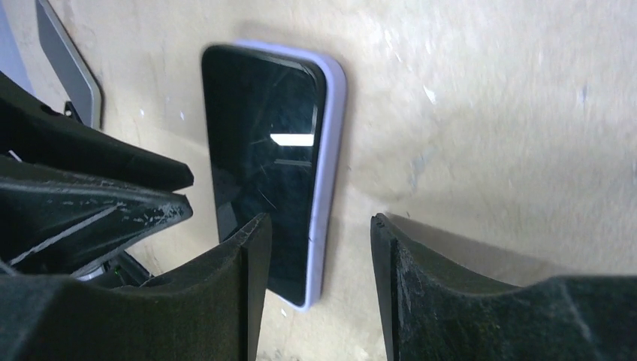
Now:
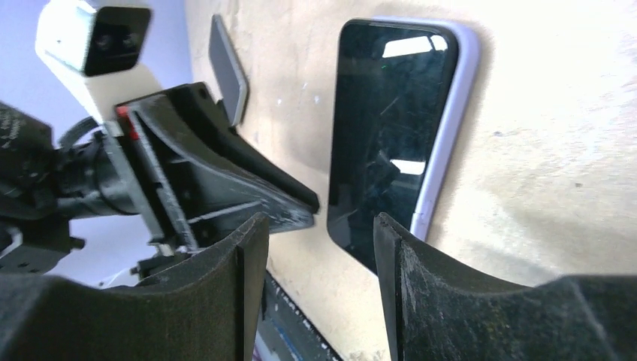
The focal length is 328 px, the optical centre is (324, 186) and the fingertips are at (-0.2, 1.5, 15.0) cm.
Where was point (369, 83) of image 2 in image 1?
[242, 112]
